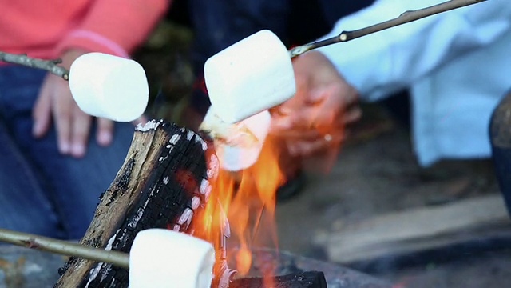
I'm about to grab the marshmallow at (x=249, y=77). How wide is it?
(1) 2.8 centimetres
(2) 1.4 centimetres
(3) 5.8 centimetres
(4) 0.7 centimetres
1
